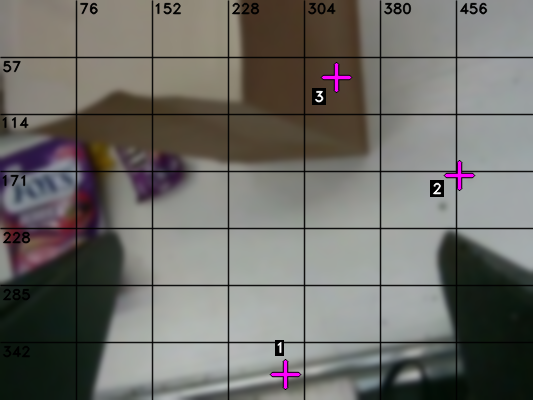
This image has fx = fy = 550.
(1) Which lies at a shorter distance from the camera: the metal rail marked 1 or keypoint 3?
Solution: keypoint 3
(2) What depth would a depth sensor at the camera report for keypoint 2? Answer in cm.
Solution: 42.7
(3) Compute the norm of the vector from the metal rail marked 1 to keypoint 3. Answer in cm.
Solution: 26.2
